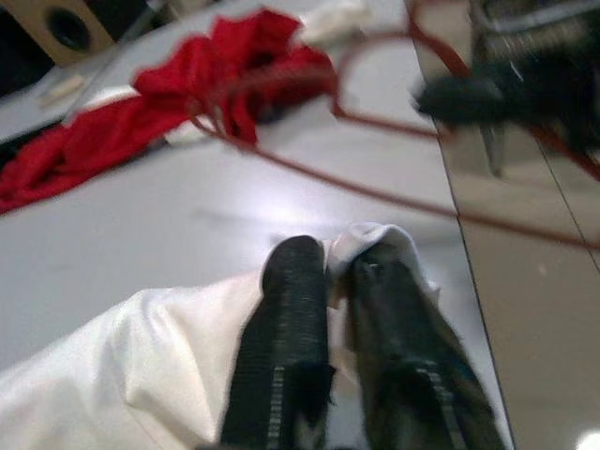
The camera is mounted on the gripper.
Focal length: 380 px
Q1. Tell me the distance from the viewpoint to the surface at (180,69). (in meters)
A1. 0.497

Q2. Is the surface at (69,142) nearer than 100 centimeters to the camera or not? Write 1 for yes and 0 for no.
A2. 1

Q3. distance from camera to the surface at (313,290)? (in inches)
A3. 2.8

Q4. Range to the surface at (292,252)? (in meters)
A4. 0.083

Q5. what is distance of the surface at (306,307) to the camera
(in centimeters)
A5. 6.6

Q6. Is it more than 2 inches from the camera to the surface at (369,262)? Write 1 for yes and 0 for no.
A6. 1

